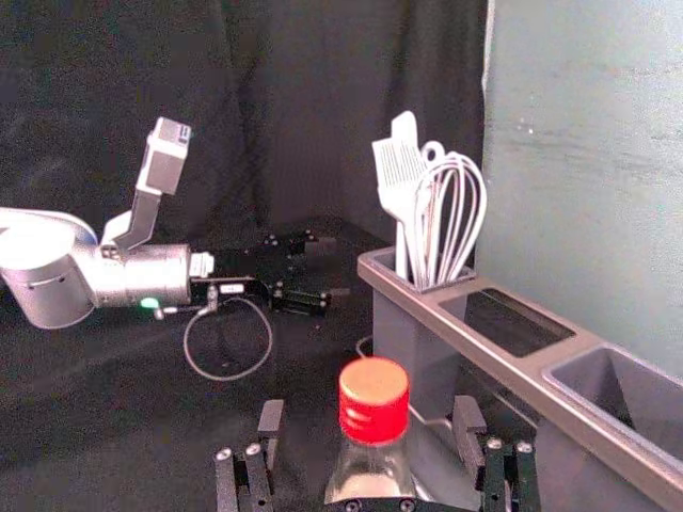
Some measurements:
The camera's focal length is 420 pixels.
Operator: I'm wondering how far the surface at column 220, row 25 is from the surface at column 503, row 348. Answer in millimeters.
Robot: 682 mm
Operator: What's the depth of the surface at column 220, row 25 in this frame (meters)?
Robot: 0.674 m
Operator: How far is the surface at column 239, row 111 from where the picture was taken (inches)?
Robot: 29.1 in
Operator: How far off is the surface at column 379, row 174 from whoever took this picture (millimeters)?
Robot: 280 mm
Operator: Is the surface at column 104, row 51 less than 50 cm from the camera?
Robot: no
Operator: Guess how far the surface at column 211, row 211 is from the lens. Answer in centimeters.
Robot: 79.8 cm
